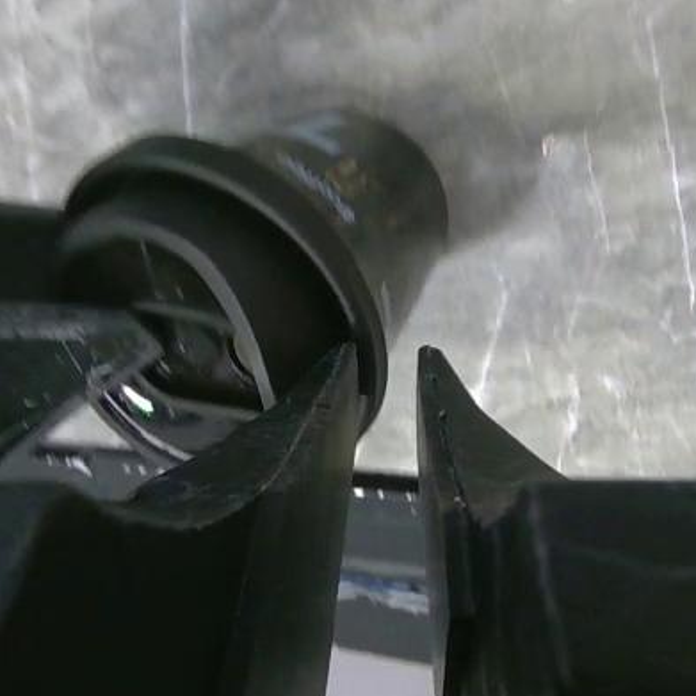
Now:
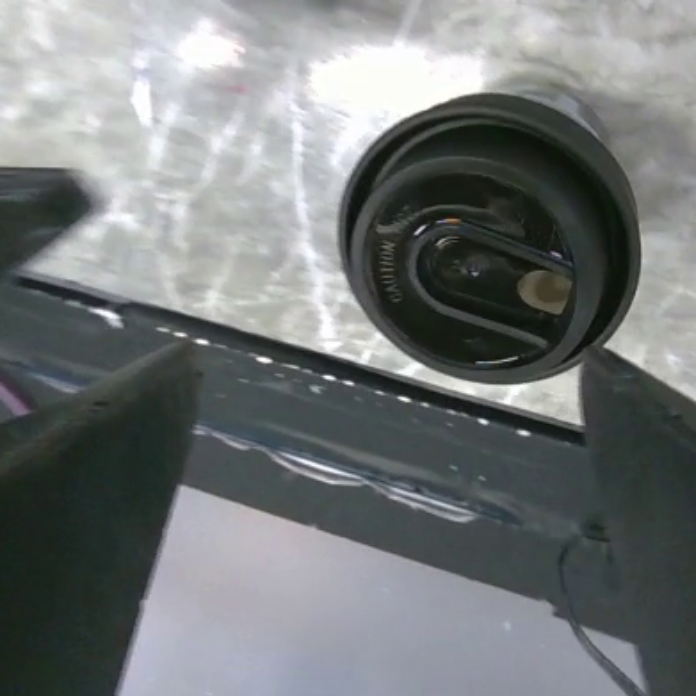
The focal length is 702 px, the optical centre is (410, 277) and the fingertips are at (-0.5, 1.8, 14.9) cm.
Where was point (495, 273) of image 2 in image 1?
[196, 345]
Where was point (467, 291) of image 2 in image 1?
[186, 372]
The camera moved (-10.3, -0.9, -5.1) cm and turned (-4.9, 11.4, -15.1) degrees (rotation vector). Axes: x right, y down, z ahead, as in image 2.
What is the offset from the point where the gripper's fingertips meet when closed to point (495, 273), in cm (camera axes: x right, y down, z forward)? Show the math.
Same point in image 1: (196, 345)
Lens distortion: small
Corrected for the turn = (196, 345) rotated by (4.9, -11.4, 15.1) degrees = (30, 206)
Disparity in x = 30 - 495 = -465 px
Pixels from centre = 30 - 410 = -380 px
Depth = (focal length · move right - pixels from centre · move ahead) / disparity = (702 · (-10.3) - (-380) · (-5.1)) / (-465) = (-7230.6 - 1938) / (-465) = -9168.6 / (-465) = 19.7 cm
Right of the camera = (x - centre x) · depth / focal length = (495 - 410) · 19.7 / 702 = 2.4 cm
Down from the camera = (y - centre y) · depth / focal length = (273 - 277) · 19.7 / 702 = -0.1 cm
From the fingertips = (right, down, depth) - fingertips = (2.4, -0.1, 19.7) - (-0.5, 1.8, 14.9) = (2.9, -1.9, 4.8) cm
Between the fingers? no
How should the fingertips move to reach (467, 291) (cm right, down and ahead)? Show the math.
Same point in image 1: (186, 372)
Lens distortion: small
Corrected for the turn = (186, 372) rotated by (4.9, -11.4, 15.1) degrees = (11, 232)
Disparity in x = 11 - 467 = -456 px
Pixels from centre = 11 - 410 = -399 px
Depth = (focal length · move right - pixels from centre · move ahead) / disparity = (702 · (-10.3) - (-399) · (-5.1)) / (-456) = (-7230.6 - 2034.9) / (-456) = -9265.5 / (-456) = 20.3 cm
Right of the camera = (x - centre x) · depth / focal length = (467 - 410) · 20.3 / 702 = 1.6 cm
Down from the camera = (y - centre y) · depth / focal length = (291 - 277) · 20.3 / 702 = 0.4 cm
From the fingertips = (right, down, depth) - fingertips = (1.6, 0.4, 20.3) - (-0.5, 1.8, 14.9) = (2.1, -1.4, 5.4) cm
Between the fingers? no
